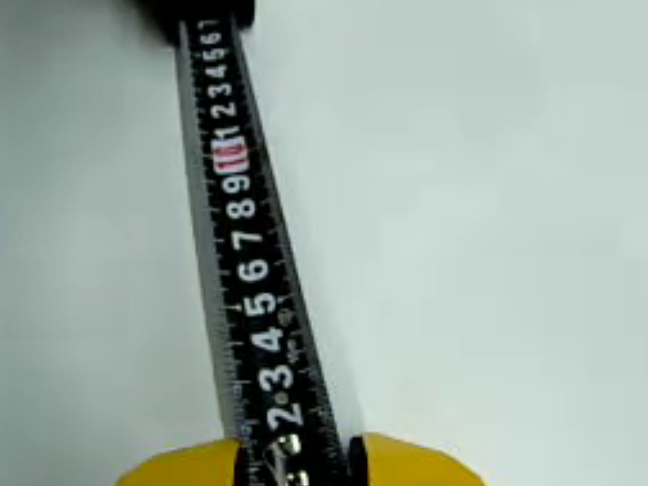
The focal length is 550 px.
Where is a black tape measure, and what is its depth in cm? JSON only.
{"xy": [271, 376], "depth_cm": 12.6}
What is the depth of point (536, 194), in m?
0.164
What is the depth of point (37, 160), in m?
0.191
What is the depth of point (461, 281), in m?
0.150
